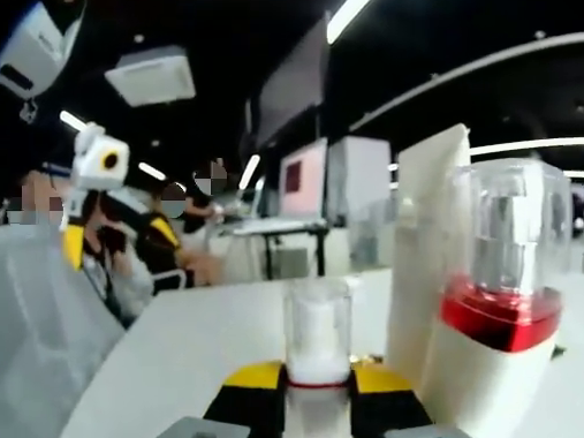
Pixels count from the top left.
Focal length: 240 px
the spot at [285, 210] vs the spot at [183, 394], which is further away
The spot at [285, 210]
Compute the depth of the spot at [486, 201] in camera coordinates.
5.8 cm
How far away from the viewer does the spot at [262, 322] sit?
33.3 cm
What's the z-distance of the spot at [308, 338] from the camera?
8.7 cm
